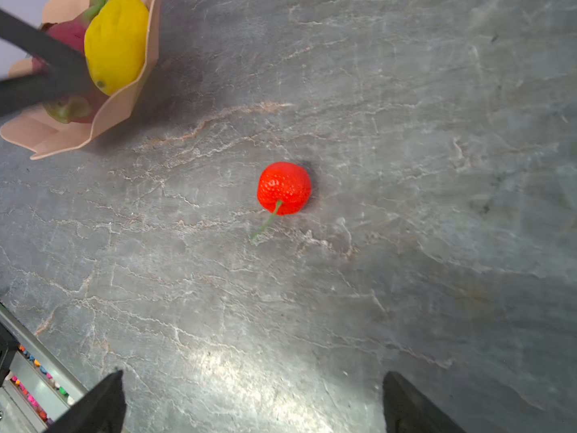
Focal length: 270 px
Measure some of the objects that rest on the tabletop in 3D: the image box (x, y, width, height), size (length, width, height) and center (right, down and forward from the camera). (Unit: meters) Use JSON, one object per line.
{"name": "red strawberry", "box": [253, 162, 58, 76], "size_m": [0.051, 0.033, 0.032], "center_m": [-0.007, -0.012, 0.210]}

